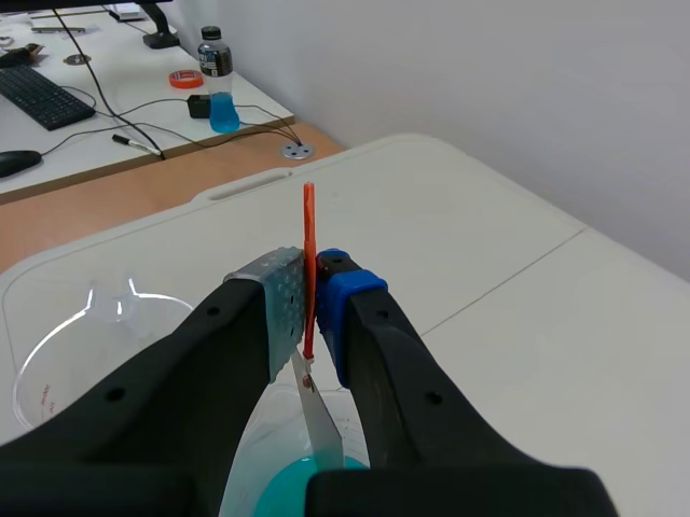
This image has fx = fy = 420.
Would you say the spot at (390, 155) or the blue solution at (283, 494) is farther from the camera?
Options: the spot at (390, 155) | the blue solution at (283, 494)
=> the spot at (390, 155)
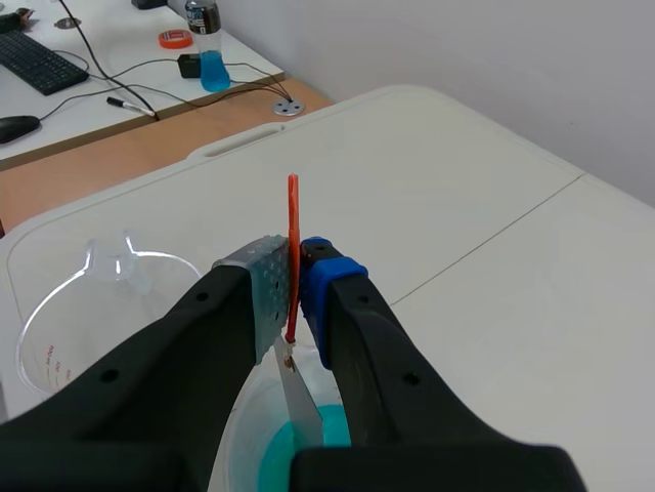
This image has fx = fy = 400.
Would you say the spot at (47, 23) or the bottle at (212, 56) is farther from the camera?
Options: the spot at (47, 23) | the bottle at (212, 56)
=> the spot at (47, 23)
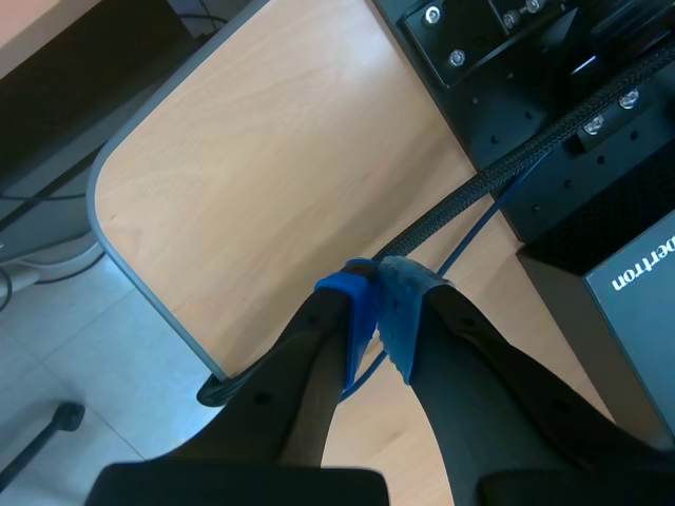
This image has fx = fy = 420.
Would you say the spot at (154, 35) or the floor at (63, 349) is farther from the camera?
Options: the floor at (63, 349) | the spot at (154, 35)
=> the floor at (63, 349)
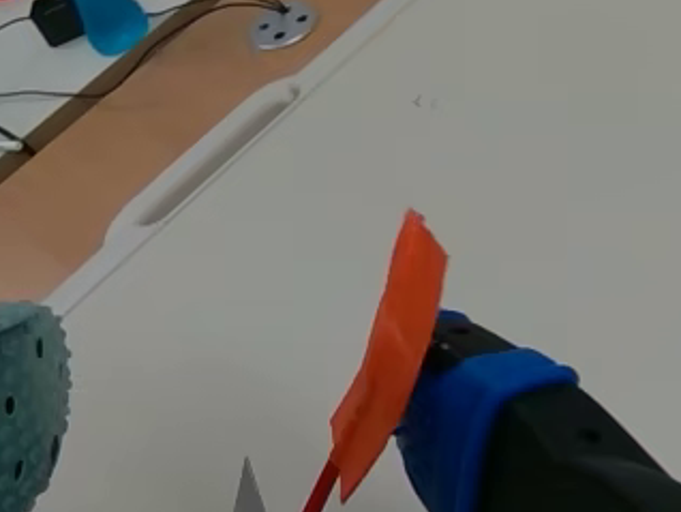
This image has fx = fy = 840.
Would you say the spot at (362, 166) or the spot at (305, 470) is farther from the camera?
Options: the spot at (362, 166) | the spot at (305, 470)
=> the spot at (362, 166)
